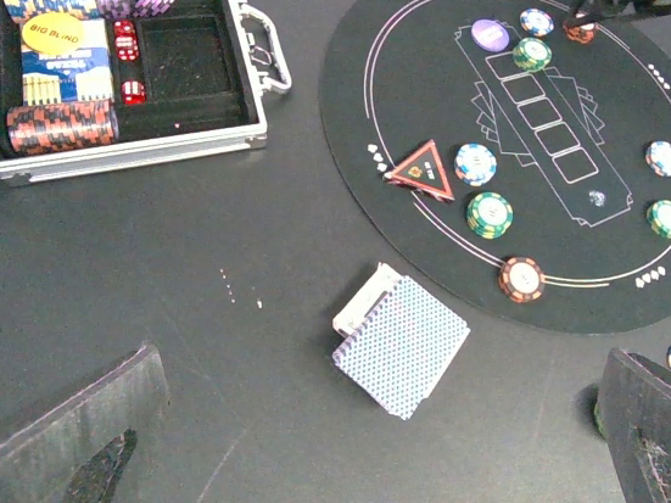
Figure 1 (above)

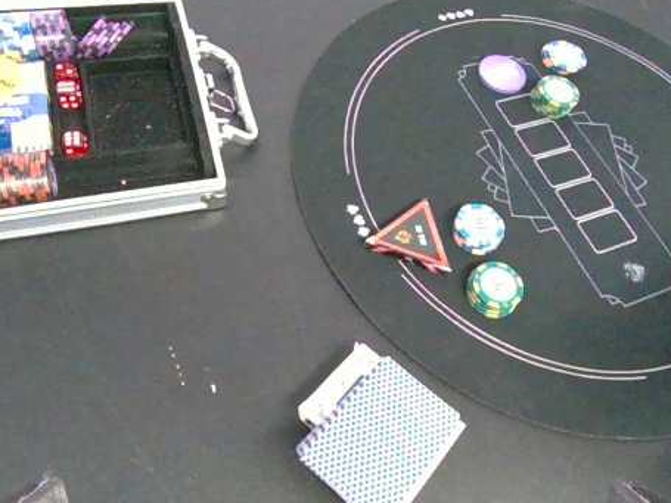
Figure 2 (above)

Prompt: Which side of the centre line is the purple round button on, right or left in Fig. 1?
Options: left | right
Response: right

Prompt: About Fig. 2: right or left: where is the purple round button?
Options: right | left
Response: right

